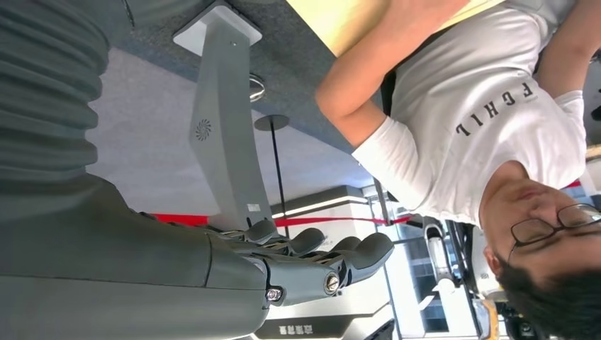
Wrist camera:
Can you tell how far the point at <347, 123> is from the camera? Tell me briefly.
59.1 cm, roughly.

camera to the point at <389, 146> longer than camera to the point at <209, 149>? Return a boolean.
false

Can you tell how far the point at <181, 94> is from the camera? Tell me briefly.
188.5 cm, roughly.

